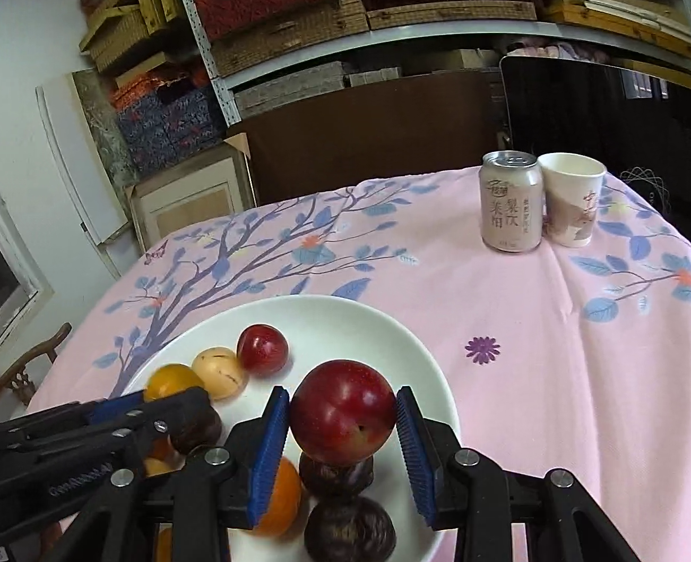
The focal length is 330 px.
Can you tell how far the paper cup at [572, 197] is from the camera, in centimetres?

24.6 centimetres

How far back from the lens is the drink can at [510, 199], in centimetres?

26.2 centimetres

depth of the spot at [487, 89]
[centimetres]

81.1 centimetres

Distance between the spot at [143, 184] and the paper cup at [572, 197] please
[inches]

58.7 inches

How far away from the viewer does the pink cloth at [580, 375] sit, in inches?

6.7 inches

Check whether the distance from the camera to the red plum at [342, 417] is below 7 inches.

Yes

